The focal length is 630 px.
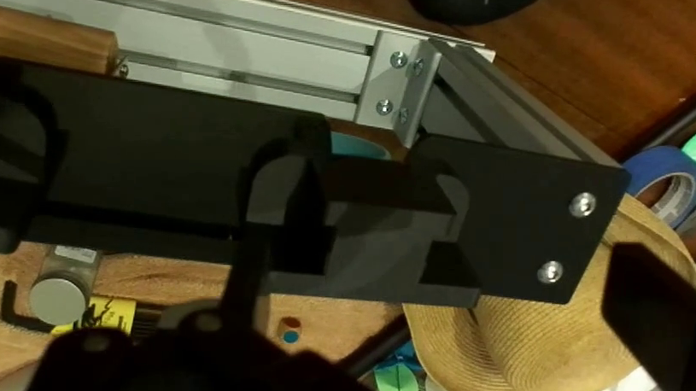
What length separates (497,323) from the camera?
0.588 meters

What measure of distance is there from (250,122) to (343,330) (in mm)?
435

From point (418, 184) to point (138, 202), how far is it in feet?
0.396

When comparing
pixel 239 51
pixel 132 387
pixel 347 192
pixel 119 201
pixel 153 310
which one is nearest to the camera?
pixel 132 387

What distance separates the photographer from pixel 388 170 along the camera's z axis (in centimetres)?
26.8

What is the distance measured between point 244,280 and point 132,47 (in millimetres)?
374

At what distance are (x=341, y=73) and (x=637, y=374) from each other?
521 millimetres

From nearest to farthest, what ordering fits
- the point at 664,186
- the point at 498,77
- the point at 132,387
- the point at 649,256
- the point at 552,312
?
1. the point at 132,387
2. the point at 649,256
3. the point at 498,77
4. the point at 552,312
5. the point at 664,186

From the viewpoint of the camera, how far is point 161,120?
0.253 meters

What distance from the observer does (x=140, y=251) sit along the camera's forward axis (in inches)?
10.70

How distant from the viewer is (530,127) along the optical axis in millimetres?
340

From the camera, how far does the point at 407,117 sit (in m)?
0.496

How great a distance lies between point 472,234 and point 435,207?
0.066 metres

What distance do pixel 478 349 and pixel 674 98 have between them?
1.006ft

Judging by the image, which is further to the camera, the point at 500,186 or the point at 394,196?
the point at 500,186

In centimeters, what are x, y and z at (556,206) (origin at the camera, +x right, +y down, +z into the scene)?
(10.1, 0.5, 31.2)

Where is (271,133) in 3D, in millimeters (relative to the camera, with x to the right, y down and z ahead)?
(-33, -26, 266)

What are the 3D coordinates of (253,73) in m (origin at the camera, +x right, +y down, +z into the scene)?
(-0.074, -0.094, 0.482)

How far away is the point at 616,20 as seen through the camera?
0.566m

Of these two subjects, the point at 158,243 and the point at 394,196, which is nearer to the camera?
the point at 394,196

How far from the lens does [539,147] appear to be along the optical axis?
321mm

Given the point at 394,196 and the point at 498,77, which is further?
the point at 498,77

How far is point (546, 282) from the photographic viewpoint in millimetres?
335
